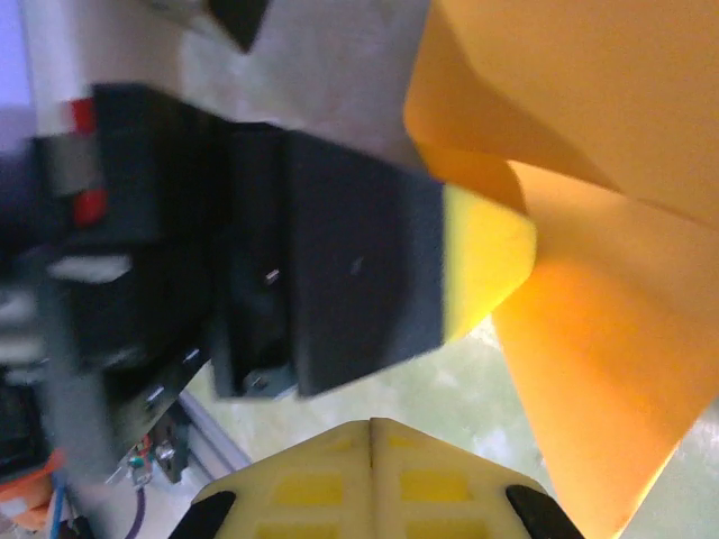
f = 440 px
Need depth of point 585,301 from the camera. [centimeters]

11.4 cm.

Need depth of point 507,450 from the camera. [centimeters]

13.8 cm.

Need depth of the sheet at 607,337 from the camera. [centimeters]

11.1 cm.

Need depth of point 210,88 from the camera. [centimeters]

21.5 cm.

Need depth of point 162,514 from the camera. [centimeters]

40.0 cm.

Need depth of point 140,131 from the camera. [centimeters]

6.5 cm.

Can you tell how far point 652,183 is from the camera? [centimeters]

9.9 cm.

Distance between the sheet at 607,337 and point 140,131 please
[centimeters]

11.3 cm.

